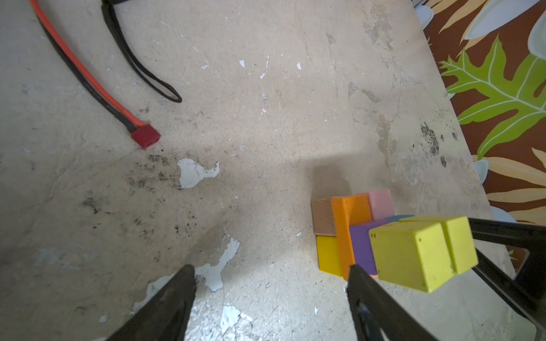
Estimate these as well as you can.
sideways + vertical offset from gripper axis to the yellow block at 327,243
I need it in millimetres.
right by 49 / down by 41
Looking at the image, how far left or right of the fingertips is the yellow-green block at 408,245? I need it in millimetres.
right by 76
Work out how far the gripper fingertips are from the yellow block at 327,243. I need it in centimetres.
8.7
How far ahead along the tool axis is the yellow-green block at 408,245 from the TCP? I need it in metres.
0.014
